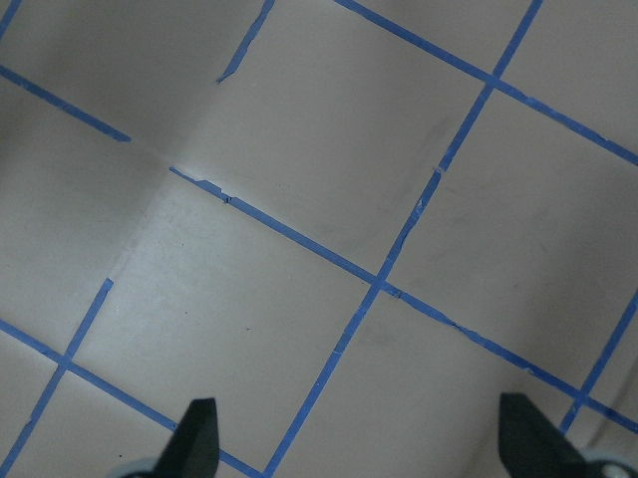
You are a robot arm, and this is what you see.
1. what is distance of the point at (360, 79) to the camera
about 0.478m
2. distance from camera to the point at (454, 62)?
about 0.475m
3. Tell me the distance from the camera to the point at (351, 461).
about 0.477m
